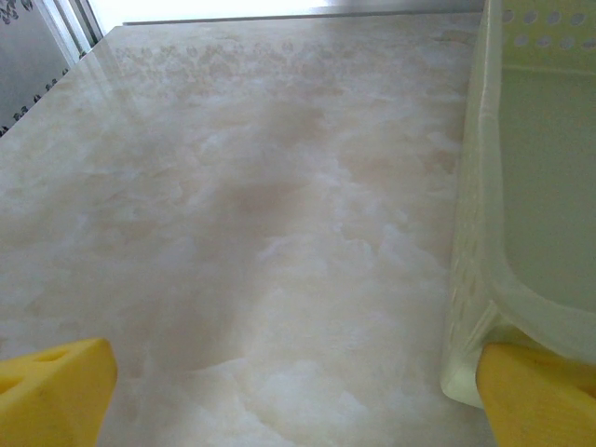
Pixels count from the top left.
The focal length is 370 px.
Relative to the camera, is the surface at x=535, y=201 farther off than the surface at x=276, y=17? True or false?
False.
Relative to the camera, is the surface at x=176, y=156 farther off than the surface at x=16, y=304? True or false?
True.
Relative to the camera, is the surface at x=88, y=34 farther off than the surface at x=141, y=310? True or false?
True.
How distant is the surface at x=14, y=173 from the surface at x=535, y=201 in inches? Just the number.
12.9
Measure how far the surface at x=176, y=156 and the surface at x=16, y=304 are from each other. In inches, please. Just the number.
4.9
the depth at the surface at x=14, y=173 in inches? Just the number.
9.9
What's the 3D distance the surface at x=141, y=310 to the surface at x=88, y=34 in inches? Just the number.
16.1
